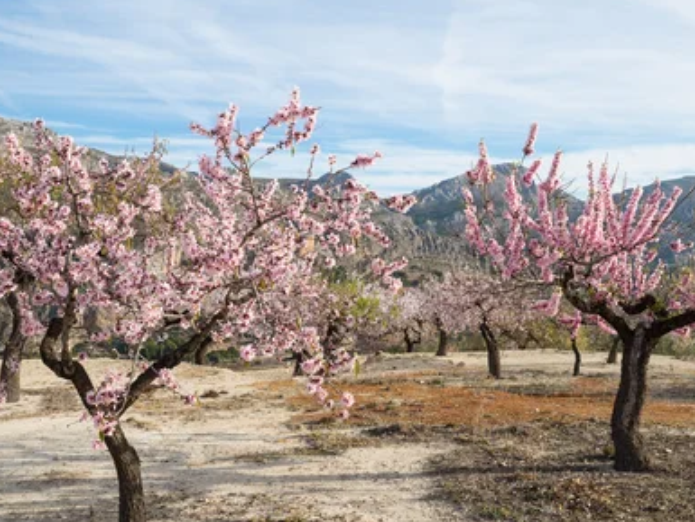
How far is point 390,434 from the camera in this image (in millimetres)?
18915

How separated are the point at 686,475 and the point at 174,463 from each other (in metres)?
11.9

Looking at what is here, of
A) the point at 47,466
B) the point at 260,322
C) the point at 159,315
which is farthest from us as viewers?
the point at 47,466

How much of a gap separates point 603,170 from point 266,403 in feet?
59.4

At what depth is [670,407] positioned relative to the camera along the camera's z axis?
24000 mm

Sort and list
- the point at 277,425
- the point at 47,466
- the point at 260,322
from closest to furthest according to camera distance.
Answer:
the point at 260,322
the point at 47,466
the point at 277,425

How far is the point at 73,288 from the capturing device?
32.3 feet

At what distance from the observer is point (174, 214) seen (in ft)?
39.8

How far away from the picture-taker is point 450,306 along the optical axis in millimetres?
50228

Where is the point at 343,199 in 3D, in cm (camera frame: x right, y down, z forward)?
(-4, -101, 1051)

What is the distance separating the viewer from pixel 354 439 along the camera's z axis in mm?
18380

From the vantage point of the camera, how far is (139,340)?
9.46 meters

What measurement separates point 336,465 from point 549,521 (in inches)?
236

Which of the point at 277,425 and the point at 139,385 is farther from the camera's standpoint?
the point at 277,425

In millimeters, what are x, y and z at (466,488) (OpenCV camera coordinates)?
(2444, 4610, 13204)

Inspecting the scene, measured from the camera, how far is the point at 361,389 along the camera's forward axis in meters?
32.7

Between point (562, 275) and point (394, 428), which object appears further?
point (394, 428)

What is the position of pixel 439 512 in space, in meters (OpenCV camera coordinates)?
(1.72, 4.60, 12.04)

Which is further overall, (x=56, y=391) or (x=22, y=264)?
(x=56, y=391)

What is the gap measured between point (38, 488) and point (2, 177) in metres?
7.64

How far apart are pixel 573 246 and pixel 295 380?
1041 inches

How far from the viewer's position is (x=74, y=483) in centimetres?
1535

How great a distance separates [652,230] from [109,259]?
9.79m
